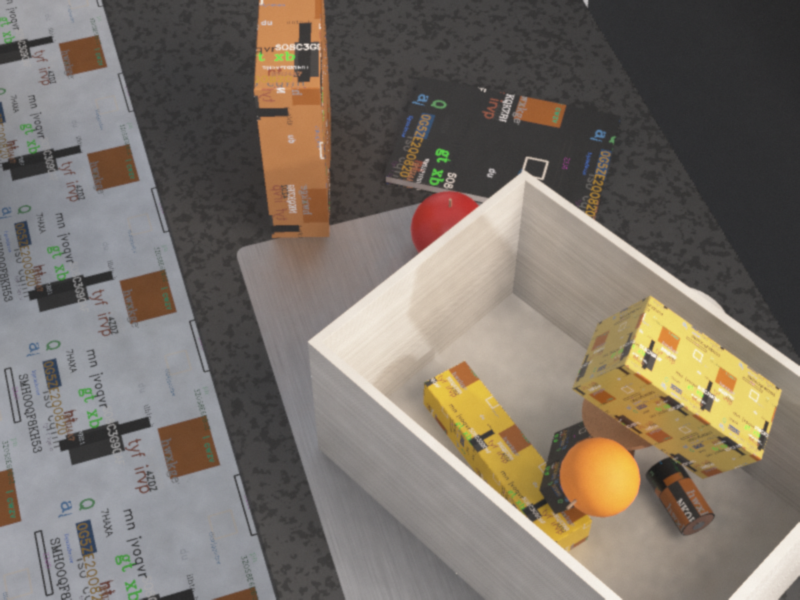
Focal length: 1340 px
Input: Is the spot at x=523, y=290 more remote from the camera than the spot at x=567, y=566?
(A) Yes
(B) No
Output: (A) Yes
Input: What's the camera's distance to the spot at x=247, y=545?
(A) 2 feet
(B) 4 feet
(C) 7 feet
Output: (C) 7 feet
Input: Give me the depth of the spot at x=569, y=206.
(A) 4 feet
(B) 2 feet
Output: (A) 4 feet
